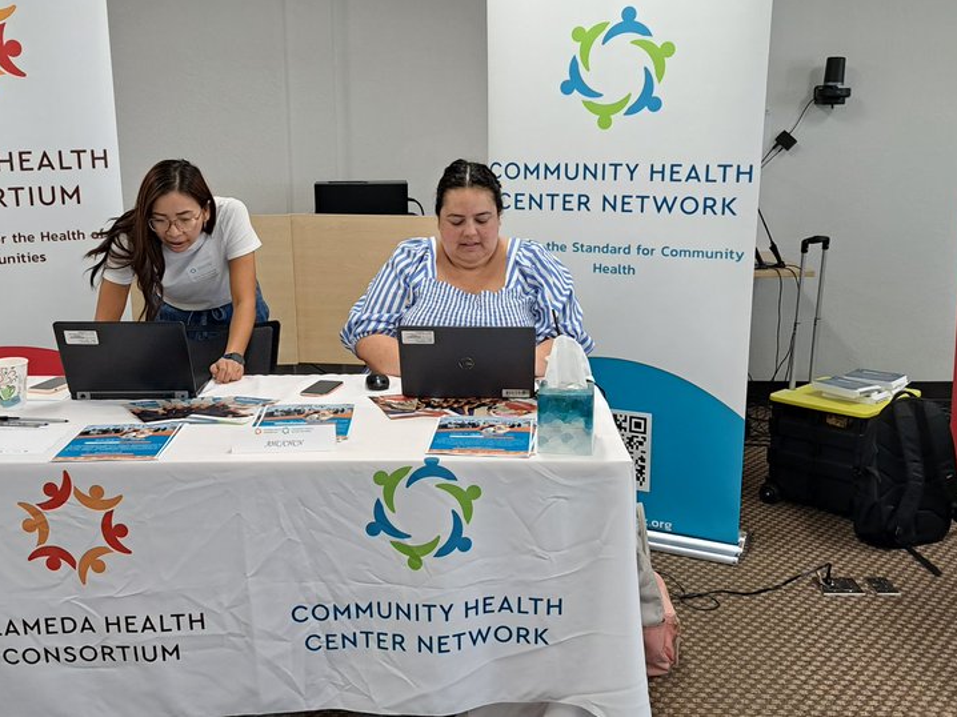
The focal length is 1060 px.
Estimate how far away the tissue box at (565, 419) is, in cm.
205.5
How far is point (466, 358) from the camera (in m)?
2.36
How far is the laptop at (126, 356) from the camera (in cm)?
246.9
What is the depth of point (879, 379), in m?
3.68
